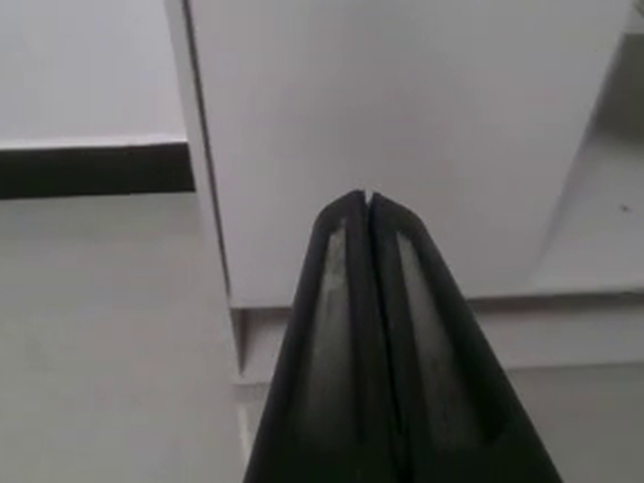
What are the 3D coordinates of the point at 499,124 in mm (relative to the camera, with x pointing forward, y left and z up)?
(422, -101, 67)

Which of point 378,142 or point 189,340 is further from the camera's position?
point 189,340

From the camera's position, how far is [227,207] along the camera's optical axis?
45.0 cm

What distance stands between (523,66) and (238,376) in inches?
13.85

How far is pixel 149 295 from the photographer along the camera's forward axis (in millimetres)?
681

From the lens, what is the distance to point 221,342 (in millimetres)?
659

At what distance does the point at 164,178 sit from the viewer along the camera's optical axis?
73.4 cm

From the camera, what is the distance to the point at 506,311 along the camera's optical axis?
662 millimetres

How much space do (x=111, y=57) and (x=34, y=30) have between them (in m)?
0.066

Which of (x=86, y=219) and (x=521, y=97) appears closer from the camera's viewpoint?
(x=521, y=97)

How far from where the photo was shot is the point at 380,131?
0.416 metres

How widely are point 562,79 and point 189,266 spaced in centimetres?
41.0

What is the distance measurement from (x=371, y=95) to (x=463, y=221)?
12.8cm

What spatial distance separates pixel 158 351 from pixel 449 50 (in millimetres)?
397

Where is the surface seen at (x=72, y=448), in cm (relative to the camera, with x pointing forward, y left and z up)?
(59.9, 20.8, -17.2)

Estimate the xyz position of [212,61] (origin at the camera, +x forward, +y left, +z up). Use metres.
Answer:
(0.368, 0.056, 0.090)

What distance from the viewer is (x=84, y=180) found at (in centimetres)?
72.6

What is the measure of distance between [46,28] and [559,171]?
436mm

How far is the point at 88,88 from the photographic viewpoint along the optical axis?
0.661 metres

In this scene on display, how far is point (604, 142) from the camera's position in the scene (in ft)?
2.083
